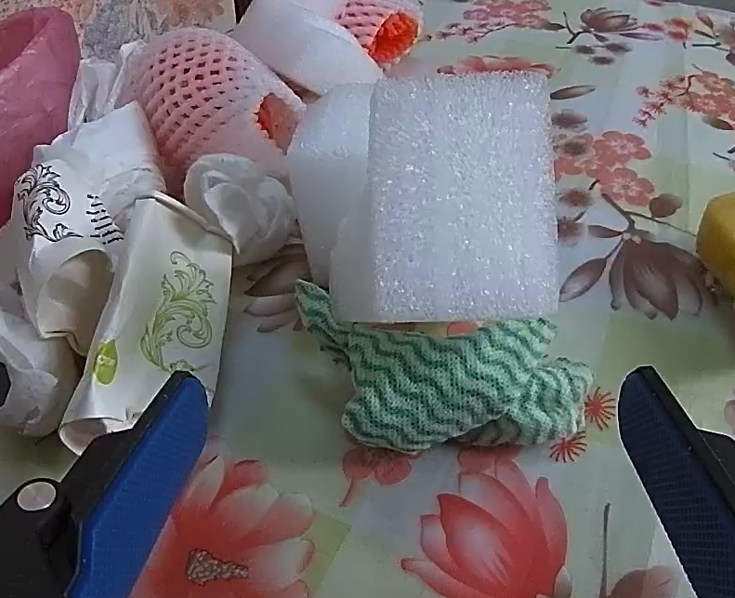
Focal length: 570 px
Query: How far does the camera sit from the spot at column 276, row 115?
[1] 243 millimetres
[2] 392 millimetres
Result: [1] 243 millimetres
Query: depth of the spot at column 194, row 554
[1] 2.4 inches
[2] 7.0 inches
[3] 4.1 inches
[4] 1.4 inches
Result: [2] 7.0 inches
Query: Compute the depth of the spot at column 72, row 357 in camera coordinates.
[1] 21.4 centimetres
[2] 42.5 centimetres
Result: [1] 21.4 centimetres
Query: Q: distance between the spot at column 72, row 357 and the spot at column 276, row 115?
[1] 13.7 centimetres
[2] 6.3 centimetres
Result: [1] 13.7 centimetres
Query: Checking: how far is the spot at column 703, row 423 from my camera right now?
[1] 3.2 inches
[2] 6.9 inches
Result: [2] 6.9 inches
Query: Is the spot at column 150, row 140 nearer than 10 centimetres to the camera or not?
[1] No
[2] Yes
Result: [1] No
